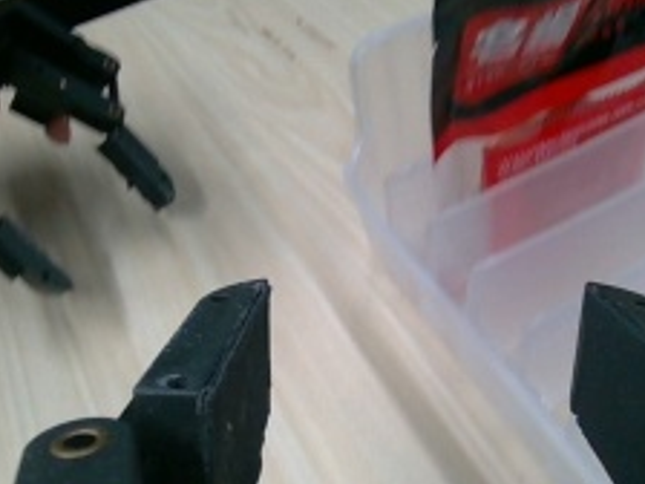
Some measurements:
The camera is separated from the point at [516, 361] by 18.0 cm.
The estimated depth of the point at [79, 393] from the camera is 26.1 cm.
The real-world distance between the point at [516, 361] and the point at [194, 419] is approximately 13.5 cm.
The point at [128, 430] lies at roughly 6.5 cm from the camera.
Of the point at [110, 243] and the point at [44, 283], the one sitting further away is the point at [110, 243].
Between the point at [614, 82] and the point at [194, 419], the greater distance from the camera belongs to the point at [614, 82].
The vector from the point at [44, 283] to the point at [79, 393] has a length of 4.7 cm.
